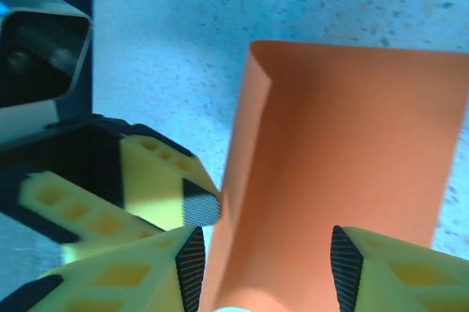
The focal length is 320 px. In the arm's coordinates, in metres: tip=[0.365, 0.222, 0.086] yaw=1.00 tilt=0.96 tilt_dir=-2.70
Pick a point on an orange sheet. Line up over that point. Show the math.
Orange sheet: at (346, 131)
Where the gripper would land: (402, 198)
Offset right in the picture ≈ -0.029 m
Offset up in the picture ≈ 0.029 m
Picture right, in the arm's axes = (cos(yaw), sin(yaw)) = (cos(1.00), sin(1.00)) = (0.540, 0.841)
Picture up, in the arm's axes = (-sin(yaw), cos(yaw)) = (-0.841, 0.540)
Move = offset right × picture right + offset up × picture up = -0.029 × (0.540, 0.841) + 0.029 × (-0.841, 0.540) = (-0.040, -0.009) m
Goal = tip + move = (0.365, 0.222) + (-0.040, -0.009) = (0.325, 0.213) m
Distance to move = √((-0.040)² + (-0.009)²) = 0.041 m
Already lined up (within 0.02 m)? 0.041 ≥ 0.02, so no
